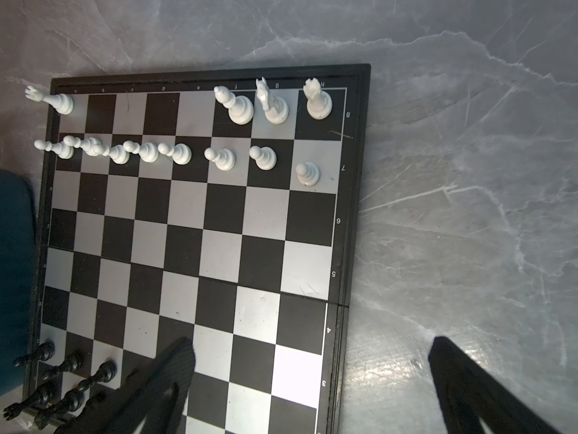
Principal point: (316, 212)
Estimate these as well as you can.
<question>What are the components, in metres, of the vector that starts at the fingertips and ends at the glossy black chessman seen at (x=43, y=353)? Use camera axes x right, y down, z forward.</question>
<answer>[-0.255, 0.078, 0.138]</answer>
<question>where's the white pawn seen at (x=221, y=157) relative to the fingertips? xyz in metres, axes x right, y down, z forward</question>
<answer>[-0.066, -0.087, 0.089]</answer>
